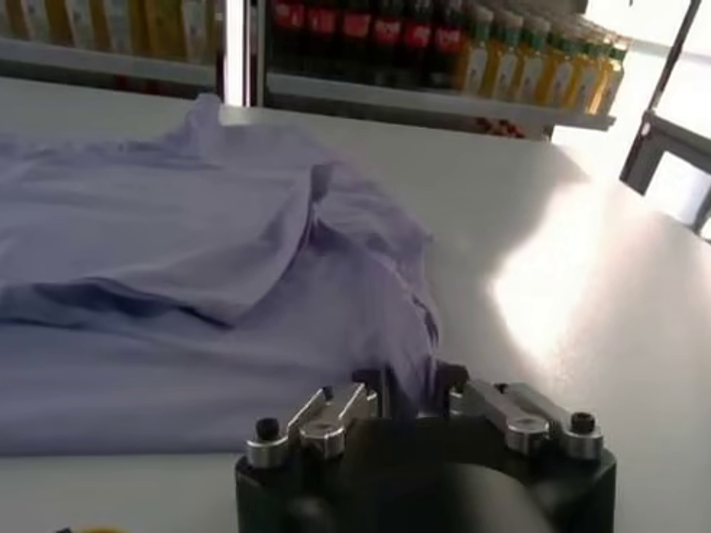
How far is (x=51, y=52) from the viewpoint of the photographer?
1005 millimetres

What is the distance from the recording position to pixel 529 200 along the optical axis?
1.544 ft

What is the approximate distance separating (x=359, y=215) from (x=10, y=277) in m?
0.216

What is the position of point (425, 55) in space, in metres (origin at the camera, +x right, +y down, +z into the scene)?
(0.163, -0.488, 1.104)

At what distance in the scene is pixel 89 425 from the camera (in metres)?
0.201

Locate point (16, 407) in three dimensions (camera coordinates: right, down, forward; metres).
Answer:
(-0.136, 0.057, 0.205)

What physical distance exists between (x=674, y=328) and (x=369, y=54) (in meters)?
0.955

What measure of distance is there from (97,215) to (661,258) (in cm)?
44.5

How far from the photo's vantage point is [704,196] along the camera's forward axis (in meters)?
2.214

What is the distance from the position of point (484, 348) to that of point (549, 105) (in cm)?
108.5

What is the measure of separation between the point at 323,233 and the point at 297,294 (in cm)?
6.8

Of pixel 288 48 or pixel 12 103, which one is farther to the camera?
pixel 288 48

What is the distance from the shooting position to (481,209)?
0.439 m

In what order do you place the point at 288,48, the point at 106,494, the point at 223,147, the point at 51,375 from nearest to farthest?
the point at 106,494
the point at 51,375
the point at 223,147
the point at 288,48

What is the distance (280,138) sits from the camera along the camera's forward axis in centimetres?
48.8

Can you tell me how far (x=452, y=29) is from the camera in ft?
3.498

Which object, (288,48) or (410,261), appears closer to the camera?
(410,261)

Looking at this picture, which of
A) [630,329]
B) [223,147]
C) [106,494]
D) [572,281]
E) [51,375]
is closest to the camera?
[106,494]

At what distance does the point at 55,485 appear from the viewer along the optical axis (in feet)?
0.606

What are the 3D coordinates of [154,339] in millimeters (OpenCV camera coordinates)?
(-96, 35, 239)

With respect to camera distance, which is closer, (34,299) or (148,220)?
(34,299)

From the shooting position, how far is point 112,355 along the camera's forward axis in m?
0.231

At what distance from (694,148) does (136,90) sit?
1.268m
